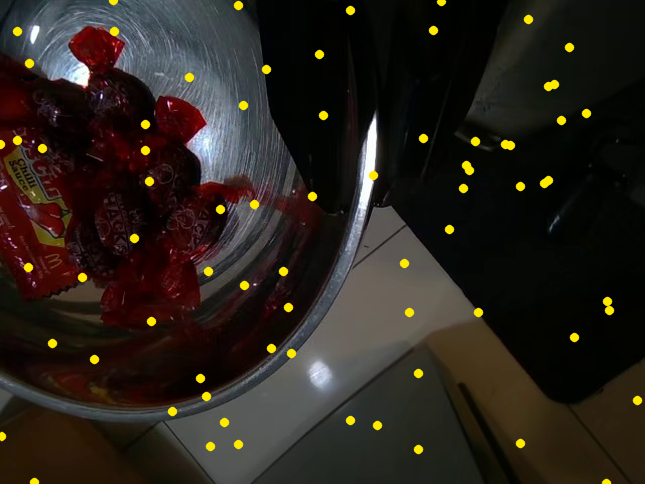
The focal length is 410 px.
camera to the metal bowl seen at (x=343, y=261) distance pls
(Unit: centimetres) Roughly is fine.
about 9 cm
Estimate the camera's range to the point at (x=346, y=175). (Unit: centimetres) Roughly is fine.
about 8 cm
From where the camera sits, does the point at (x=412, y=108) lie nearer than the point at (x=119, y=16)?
yes
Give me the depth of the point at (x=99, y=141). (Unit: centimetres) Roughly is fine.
about 16 cm
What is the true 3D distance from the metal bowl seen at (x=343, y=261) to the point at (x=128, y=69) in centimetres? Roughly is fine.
about 12 cm
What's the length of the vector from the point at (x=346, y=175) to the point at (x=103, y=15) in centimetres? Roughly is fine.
about 14 cm
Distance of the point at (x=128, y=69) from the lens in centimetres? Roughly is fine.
about 15 cm
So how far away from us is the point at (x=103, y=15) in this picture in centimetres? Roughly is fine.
about 16 cm
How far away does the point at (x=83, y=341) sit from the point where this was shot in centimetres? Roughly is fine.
about 15 cm
